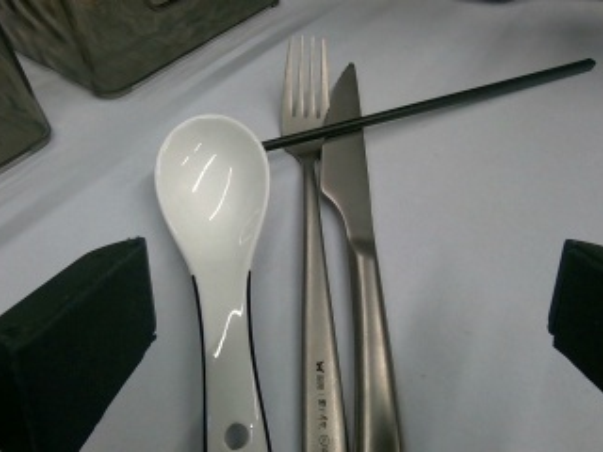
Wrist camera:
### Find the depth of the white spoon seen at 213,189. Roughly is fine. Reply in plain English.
Depth: 15 cm.

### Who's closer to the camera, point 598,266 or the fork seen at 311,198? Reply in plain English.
Point 598,266, I think.

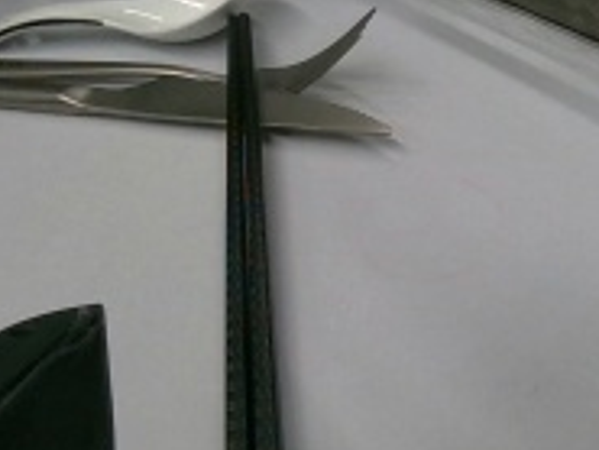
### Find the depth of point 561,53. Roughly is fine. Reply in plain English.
Depth: 23 cm.

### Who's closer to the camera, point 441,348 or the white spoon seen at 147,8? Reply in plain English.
Point 441,348, I think.

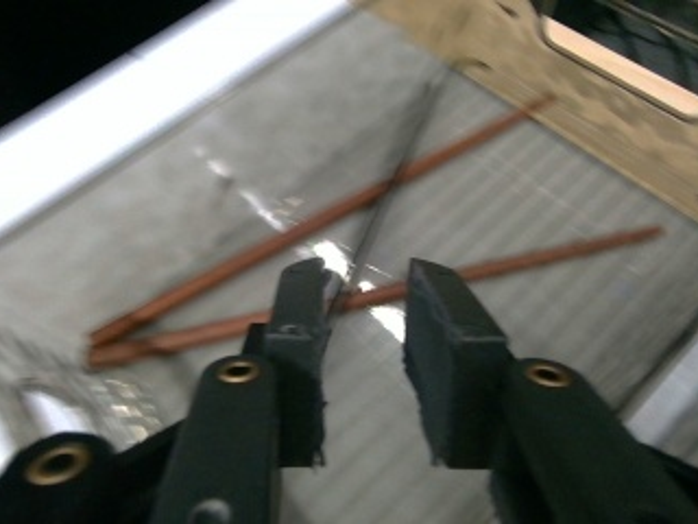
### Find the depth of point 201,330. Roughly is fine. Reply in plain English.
Depth: 19 cm.

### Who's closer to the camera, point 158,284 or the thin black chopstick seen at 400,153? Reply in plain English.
Point 158,284, I think.

